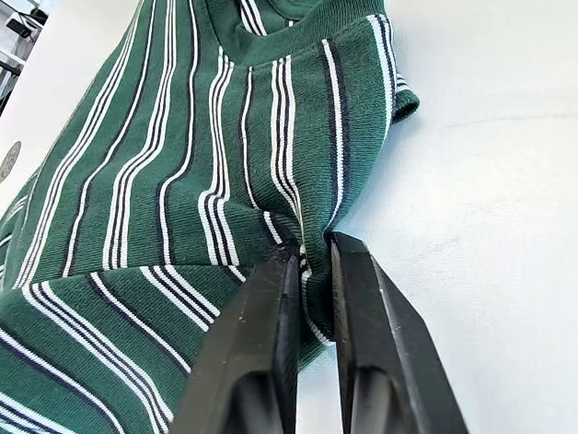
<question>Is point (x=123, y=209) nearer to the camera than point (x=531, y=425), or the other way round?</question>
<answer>Point (x=531, y=425).</answer>
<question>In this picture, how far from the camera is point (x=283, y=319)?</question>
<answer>62 mm.</answer>
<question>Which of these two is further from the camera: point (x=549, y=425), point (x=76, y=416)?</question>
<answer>Point (x=76, y=416).</answer>
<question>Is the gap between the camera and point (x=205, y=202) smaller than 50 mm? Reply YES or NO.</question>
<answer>NO.</answer>
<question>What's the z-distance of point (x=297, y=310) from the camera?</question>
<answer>75 mm.</answer>
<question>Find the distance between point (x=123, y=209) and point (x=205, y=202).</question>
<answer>36 mm.</answer>
